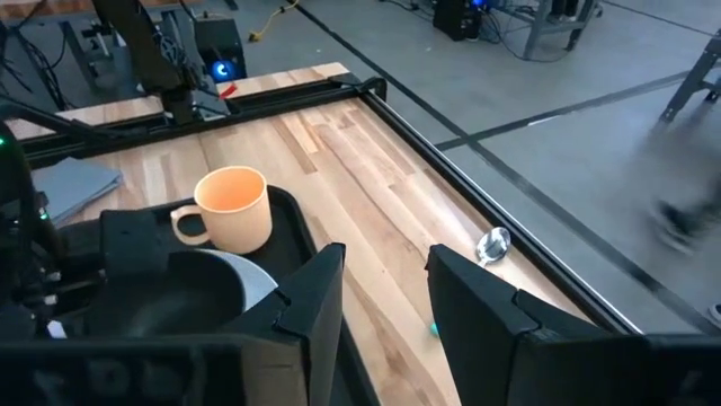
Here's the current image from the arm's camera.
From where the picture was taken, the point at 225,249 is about 0.48 m away.
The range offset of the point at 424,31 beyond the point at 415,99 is 0.97 m.
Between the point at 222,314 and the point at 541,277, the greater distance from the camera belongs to the point at 541,277.
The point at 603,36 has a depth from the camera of 3.54 m.
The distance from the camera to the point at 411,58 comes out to 3.09 m.
